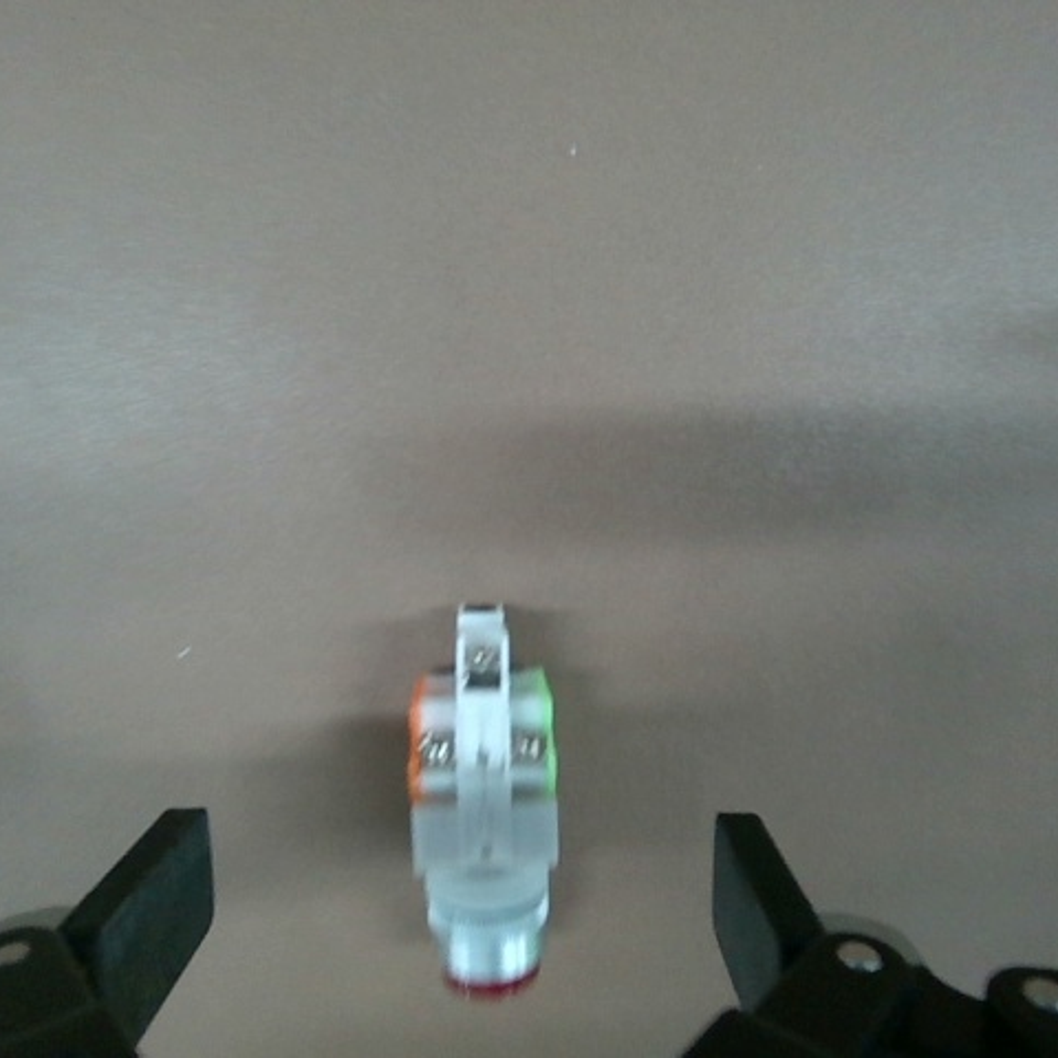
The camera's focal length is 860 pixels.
1. Please report the distance between the lens and the red button. In cm, please.
17.4 centimeters
2. is the red button over 6 centimeters wide
Return a boolean.
false
3. In the real world, how long is the red button in cm?
8.3 centimeters
